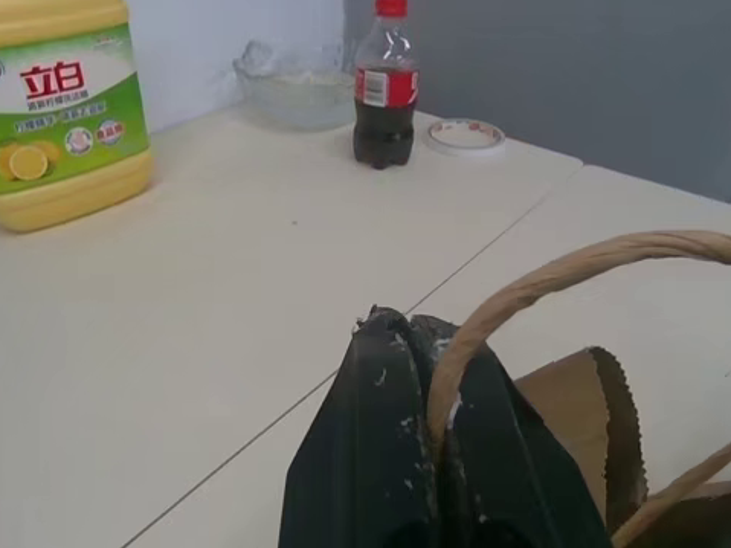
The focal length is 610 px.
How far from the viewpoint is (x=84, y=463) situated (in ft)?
0.985

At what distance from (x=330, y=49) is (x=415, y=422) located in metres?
0.736

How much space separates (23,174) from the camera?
17.57 inches

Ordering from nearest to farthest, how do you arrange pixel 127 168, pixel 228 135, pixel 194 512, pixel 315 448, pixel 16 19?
pixel 315 448 < pixel 194 512 < pixel 16 19 < pixel 127 168 < pixel 228 135

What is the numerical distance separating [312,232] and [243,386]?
17.9 cm

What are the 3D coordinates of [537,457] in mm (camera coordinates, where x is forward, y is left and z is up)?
(62, -18, -19)

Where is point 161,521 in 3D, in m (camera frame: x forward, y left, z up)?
(0.276, 0.095, -0.116)

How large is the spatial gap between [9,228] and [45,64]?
0.438 ft

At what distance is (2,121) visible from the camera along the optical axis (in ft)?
1.383

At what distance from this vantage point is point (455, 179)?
0.586 m

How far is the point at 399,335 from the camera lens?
0.079 metres

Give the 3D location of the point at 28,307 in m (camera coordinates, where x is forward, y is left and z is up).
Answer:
(0.403, 0.230, -0.023)

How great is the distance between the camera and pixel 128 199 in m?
0.530

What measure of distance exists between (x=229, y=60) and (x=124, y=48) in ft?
0.793

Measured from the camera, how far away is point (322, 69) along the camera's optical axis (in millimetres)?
727

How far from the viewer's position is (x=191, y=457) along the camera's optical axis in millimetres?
306

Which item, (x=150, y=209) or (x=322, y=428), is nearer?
(x=322, y=428)

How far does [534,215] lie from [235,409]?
1.049ft

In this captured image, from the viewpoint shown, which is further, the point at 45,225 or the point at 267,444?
the point at 45,225

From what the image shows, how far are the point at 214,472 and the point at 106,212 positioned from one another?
299 mm

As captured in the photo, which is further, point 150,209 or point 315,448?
point 150,209

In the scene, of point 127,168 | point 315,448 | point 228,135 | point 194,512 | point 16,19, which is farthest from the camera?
point 228,135

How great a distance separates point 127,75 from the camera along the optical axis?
476mm
